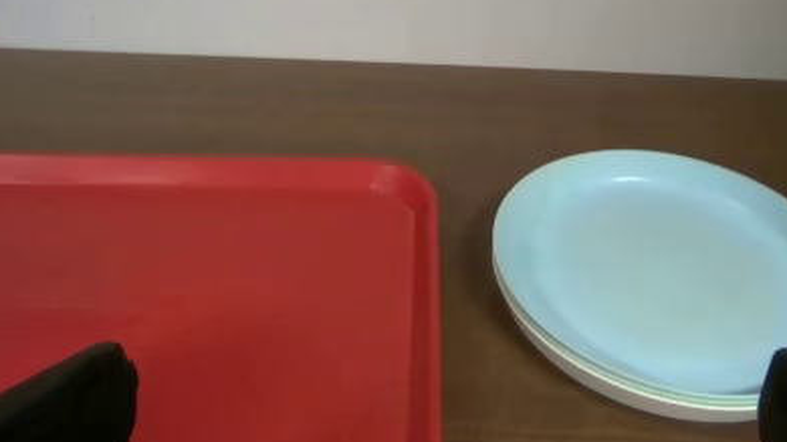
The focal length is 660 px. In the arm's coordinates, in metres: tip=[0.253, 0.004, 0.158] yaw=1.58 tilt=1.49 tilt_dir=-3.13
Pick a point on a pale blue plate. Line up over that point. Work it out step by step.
Pale blue plate: at (666, 269)
Spot straight below the gripper: below the image
Error right in the image ≈ 0.125 m
Error up in the image ≈ 0.218 m
Image right, in the arm's axes = (cos(yaw), sin(yaw)) = (cos(1.58), sin(1.58)) = (-0.009, 1.000)
Image up, in the arm's axes = (-sin(yaw), cos(yaw)) = (-1.000, -0.009)
Move = error right * image right + error up * image up = 0.125 * (-0.009, 1.000) + 0.218 * (-1.000, -0.009) = (-0.219, 0.123) m
Target = tip + move = (0.253, 0.004) + (-0.219, 0.123) = (0.034, 0.127) m
Distance to move = sqrt((-0.219)^2 + 0.123^2) = 0.251 m
Lined up before the move (within 0.02 m)? 0.251 >= 0.02, so no
